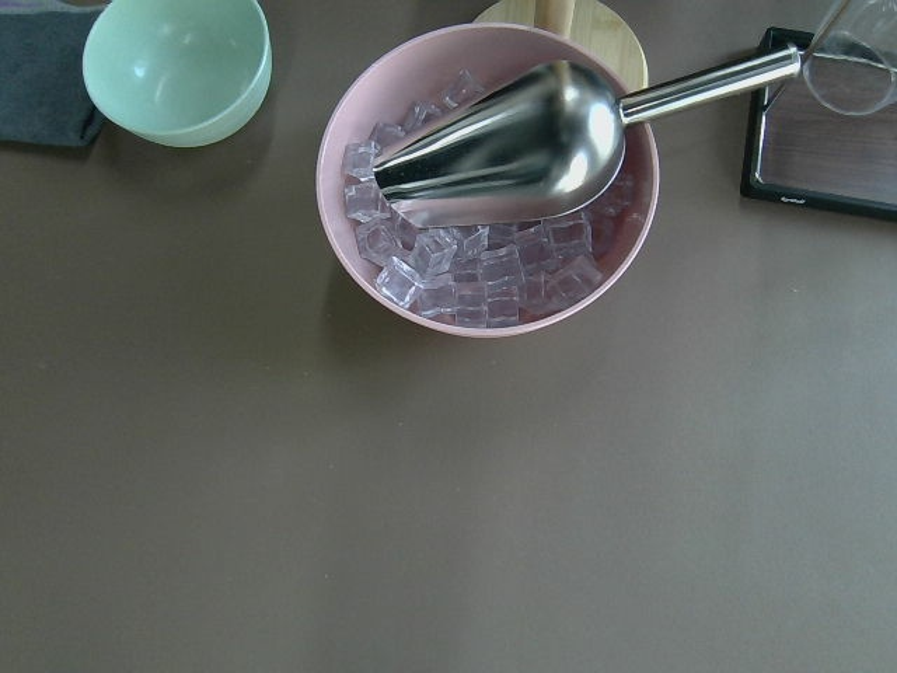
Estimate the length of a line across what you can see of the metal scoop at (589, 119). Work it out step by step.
Real span ≈ 7.2 cm
Endpoints: (557, 61), (618, 172)
Span in pixels = √((618 − 557)² + (172 − 61)²) = 127 px
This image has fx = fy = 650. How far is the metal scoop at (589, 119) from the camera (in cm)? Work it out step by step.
Distance from the camera = focal length × real span / span in pixels = 650 × 7.2 / 127 = 36.9 cm
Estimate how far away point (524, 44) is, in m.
0.407
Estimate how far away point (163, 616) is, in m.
0.418
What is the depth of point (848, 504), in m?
0.409
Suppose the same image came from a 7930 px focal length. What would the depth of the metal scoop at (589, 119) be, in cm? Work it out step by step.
Distance from the camera = focal length × real span / span in pixels = 7930 × 7.2 / 127 = 449.6 cm
